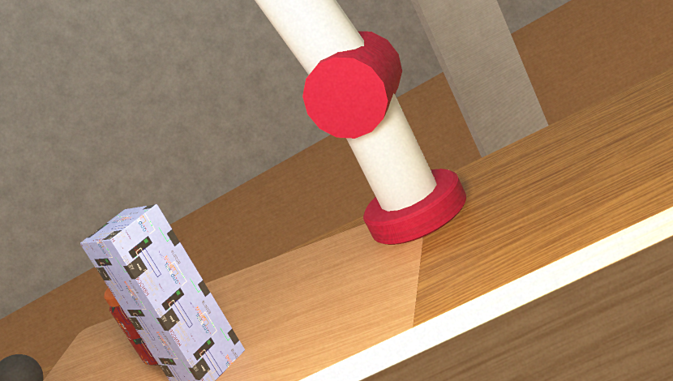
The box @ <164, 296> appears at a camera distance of 0.90m.
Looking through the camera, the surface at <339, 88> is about 0.96m away.
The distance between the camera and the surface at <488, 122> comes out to 2.72m.
